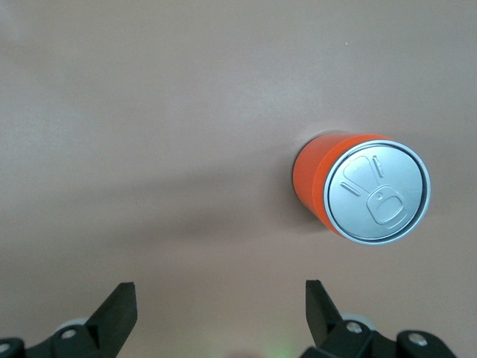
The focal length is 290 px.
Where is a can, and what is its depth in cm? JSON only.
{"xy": [365, 184], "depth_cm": 43.5}
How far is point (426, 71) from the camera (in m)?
0.596
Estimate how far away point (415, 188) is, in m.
0.439
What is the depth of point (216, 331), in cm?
70.2
